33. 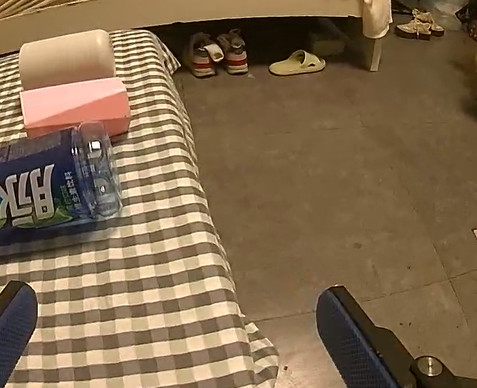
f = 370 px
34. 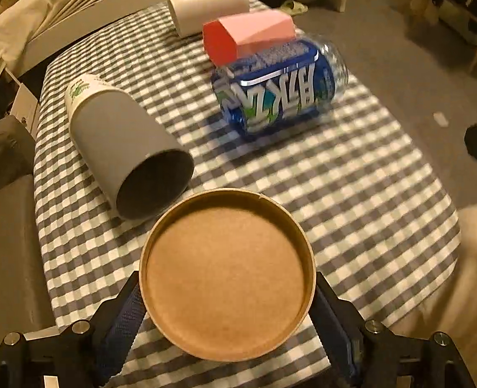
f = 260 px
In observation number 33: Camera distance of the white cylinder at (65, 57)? About 34.3 centimeters from the camera.
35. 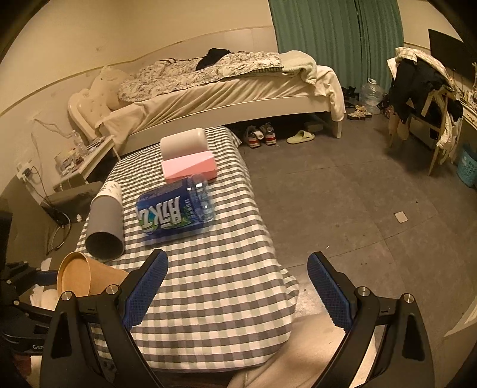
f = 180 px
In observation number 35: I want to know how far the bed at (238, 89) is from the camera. About 108.1 centimeters from the camera.
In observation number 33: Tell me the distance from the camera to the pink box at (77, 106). Maybe 28.7 centimeters.
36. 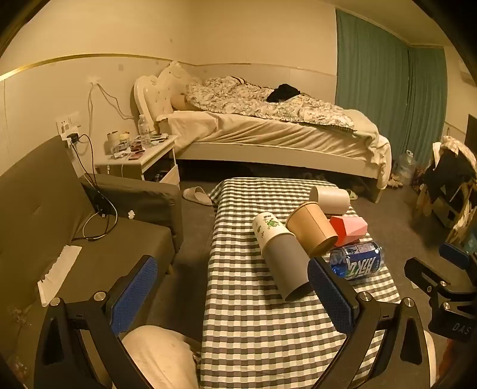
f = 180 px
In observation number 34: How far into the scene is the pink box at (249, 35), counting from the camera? It's 22.4 centimeters away.
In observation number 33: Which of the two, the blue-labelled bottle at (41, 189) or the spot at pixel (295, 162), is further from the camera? The spot at pixel (295, 162) is further.
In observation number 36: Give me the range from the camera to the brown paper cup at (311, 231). I'd say 31.4 centimeters.
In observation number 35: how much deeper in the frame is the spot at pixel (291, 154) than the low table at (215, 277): 106.4 centimeters farther.
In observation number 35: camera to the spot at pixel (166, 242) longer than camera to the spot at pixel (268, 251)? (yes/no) Yes.
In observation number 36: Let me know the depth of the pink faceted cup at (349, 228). The depth is 32.6 centimeters.
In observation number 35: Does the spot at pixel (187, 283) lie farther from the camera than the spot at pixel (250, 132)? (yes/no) No.
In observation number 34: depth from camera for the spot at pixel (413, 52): Close to 104.9 centimeters.
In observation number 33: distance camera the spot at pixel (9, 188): About 21.0 centimeters.
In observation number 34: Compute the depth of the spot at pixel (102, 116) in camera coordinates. 17.5 centimeters or so.
